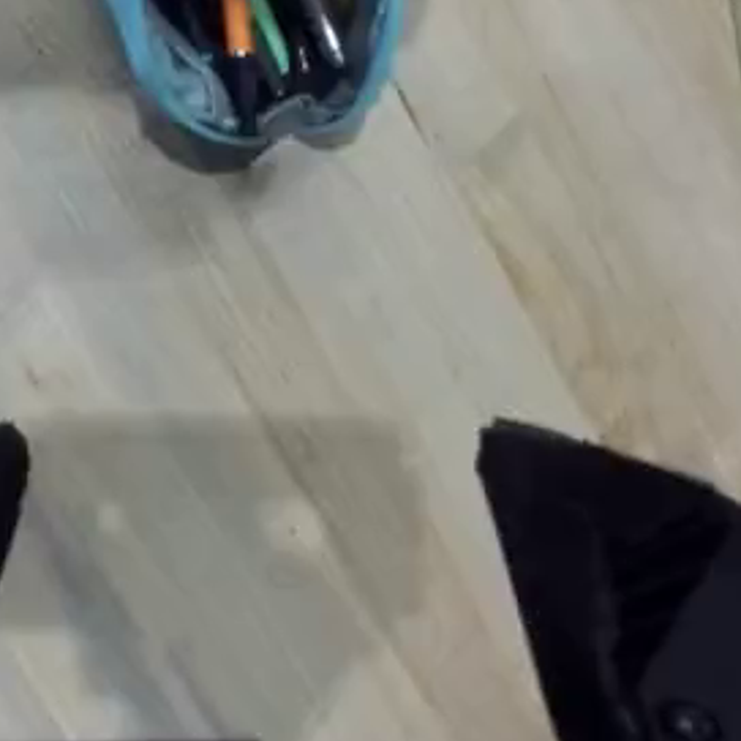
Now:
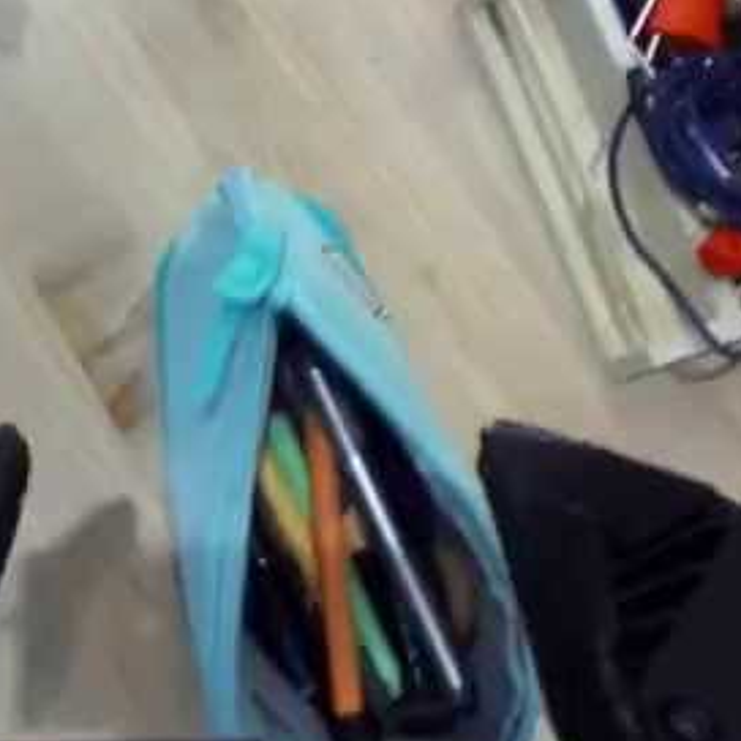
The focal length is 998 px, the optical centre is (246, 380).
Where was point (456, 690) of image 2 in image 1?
[332, 59]
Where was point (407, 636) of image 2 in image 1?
[292, 21]
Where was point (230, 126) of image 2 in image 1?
out of view
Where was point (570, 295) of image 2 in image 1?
out of view
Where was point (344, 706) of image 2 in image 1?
[235, 51]
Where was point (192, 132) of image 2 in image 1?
out of view
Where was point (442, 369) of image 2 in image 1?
out of view
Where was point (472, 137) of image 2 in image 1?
out of view
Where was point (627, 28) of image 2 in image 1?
out of view
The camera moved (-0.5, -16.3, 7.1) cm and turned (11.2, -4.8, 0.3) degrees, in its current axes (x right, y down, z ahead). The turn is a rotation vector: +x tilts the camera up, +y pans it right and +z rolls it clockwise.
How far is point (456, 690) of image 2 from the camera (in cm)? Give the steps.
Same point in image 1: (332, 59)
Lens distortion: small
With the camera's turn undone = (332, 59) rotated by (-11.2, 4.8, -0.3) degrees = (411, 261)
Disparity in y = 261 − 690 = -429 px
Pixels from centre = 261 − 380 = -119 px
Depth = (focal length × move down − pixels from centre × move ahead) / disparity = (998 × (-16.3) − (-119) × 7.1) / (-429) = (-16267.4 − (-844.9)) / (-429) = -15422.5 / (-429) = 35.9 cm
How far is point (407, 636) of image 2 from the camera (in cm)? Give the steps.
Same point in image 1: (292, 21)
Lens distortion: small
With the camera's turn undone = (292, 21) rotated by (-11.2, 4.8, -0.3) degrees = (371, 227)
Disparity in y = 227 − 636 = -409 px
Pixels from centre = 227 − 380 = -153 px
Depth = (focal length × move down − pixels from centre × move ahead) / disparity = (998 × (-16.3) − (-153) × 7.1) / (-409) = (-16267.4 − (-1086.3)) / (-409) = -15181.1 / (-409) = 37.1 cm
